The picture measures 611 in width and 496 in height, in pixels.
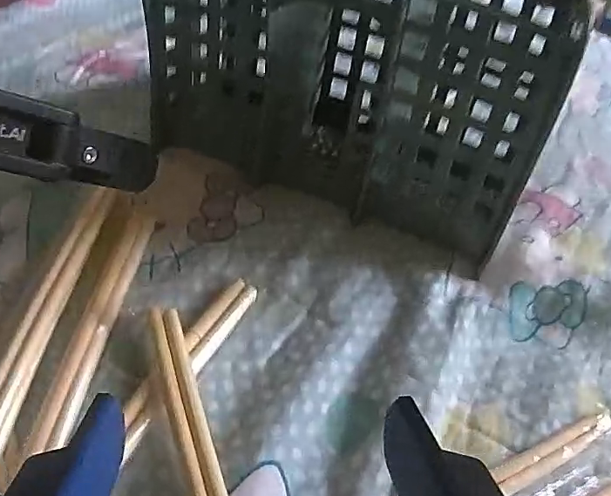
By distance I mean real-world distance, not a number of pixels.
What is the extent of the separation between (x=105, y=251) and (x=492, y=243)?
0.536 ft

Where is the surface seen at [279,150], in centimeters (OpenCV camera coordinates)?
(-1.2, -4.5, 24.6)

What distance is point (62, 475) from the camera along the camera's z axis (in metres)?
0.08

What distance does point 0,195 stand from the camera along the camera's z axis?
0.752 feet

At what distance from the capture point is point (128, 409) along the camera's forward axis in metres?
0.16

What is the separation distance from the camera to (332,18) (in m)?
0.19

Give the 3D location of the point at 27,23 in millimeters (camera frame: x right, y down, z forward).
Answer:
(-221, -187, 367)

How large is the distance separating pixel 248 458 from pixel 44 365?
79mm

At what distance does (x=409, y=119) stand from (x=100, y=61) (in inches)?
9.00

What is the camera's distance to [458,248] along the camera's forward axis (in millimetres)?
235

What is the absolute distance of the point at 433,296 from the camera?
0.22 metres

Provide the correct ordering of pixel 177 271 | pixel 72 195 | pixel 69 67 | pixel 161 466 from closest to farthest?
pixel 161 466 → pixel 177 271 → pixel 72 195 → pixel 69 67

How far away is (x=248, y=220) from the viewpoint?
0.24 m

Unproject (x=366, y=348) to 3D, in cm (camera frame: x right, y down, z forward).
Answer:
(2.3, 3.7, 19.7)

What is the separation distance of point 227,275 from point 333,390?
0.07 metres

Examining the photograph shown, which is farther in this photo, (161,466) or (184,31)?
(184,31)

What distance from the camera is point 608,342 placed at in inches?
8.38

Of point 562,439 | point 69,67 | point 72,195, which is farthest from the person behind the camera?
point 69,67

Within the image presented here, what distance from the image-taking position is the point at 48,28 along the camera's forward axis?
1.183 feet

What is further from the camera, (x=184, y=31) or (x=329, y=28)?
(x=184, y=31)

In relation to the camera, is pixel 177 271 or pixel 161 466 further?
pixel 177 271

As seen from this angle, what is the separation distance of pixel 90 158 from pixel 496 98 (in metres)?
0.14

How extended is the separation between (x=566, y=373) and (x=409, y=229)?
95 millimetres
